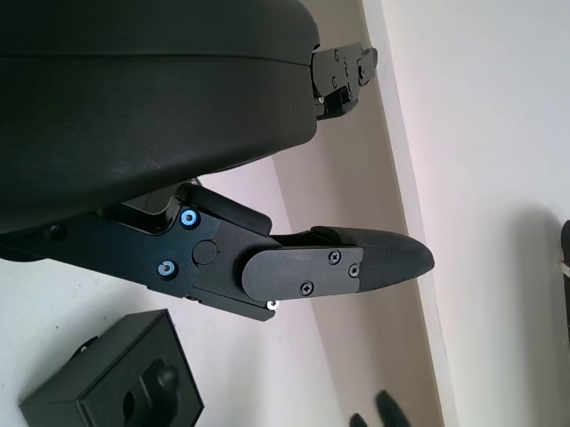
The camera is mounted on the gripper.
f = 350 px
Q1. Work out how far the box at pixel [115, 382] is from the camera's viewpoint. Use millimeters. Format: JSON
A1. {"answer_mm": 195}

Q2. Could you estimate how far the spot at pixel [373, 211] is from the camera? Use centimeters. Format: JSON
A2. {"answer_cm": 65.1}

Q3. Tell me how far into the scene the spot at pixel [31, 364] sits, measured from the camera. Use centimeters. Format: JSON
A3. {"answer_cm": 19.6}

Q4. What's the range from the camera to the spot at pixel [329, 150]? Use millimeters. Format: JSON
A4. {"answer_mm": 629}

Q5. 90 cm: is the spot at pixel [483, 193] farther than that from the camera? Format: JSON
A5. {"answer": false}

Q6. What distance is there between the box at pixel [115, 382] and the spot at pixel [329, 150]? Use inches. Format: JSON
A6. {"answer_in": 20.1}

